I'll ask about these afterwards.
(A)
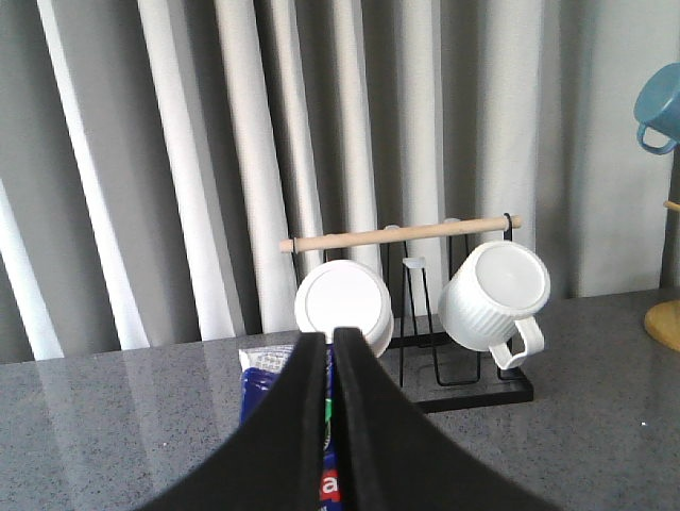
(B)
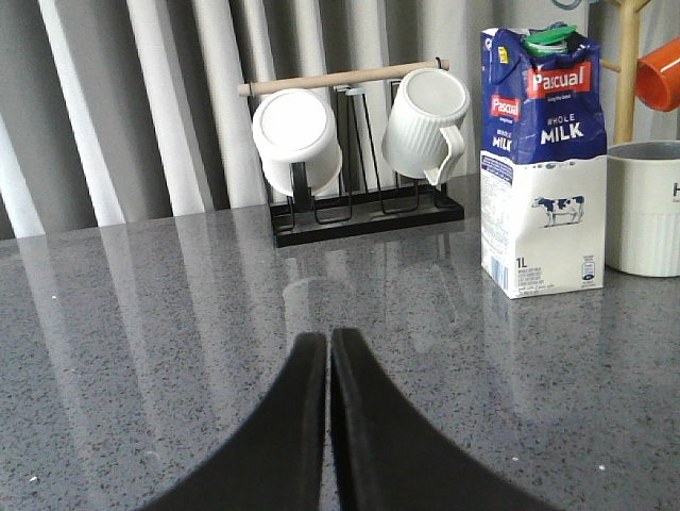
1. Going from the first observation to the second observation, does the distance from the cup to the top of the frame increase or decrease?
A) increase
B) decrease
B
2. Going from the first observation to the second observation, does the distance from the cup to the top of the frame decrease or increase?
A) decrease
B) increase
A
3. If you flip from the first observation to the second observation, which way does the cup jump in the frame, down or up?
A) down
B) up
B
